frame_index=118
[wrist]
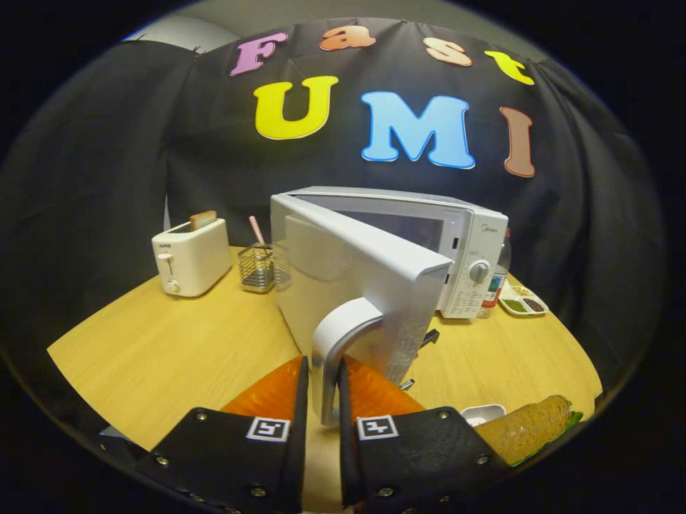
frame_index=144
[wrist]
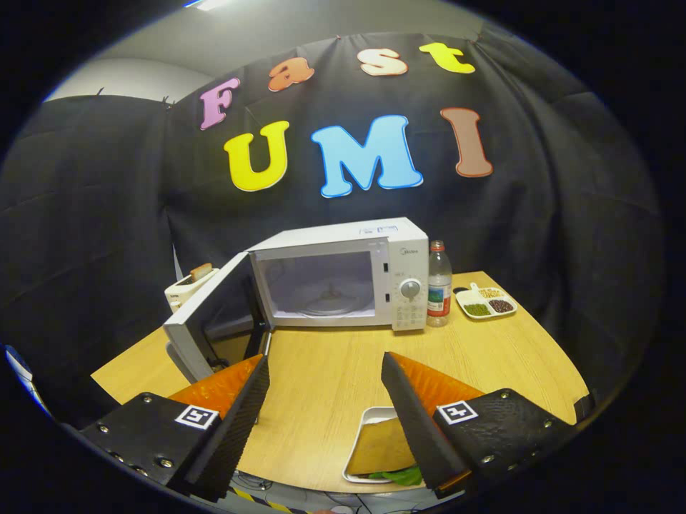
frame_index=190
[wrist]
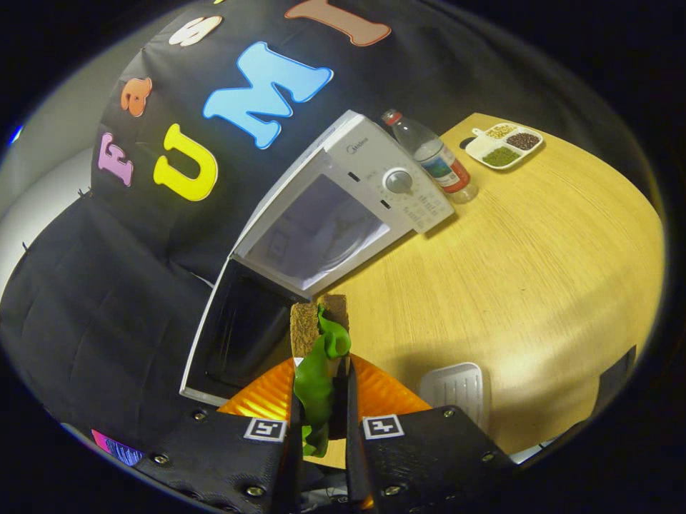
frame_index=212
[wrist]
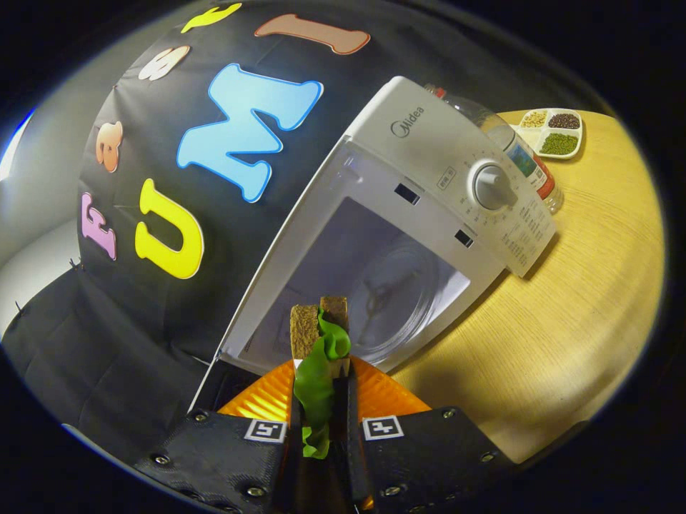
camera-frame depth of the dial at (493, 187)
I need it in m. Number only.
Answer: 0.142
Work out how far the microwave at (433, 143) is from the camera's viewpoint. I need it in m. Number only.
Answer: 0.129
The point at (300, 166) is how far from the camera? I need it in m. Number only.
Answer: 0.478
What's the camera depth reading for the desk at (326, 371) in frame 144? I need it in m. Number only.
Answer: 0.406
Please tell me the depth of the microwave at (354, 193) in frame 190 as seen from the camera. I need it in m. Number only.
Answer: 0.347
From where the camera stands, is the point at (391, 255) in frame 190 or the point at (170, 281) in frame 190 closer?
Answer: point at (391, 255) in frame 190
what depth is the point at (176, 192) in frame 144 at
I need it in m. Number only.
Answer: 0.903
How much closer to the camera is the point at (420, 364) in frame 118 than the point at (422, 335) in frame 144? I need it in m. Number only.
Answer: 0.153
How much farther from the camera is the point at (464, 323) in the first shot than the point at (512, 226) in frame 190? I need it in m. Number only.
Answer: 0.142
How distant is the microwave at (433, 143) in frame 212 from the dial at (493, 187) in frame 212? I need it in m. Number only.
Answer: 0.060
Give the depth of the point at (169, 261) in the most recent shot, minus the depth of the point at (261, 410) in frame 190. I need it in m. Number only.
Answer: 0.538
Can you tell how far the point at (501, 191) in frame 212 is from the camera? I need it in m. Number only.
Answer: 0.143
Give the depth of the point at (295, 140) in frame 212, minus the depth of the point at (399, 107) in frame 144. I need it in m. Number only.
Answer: -0.191
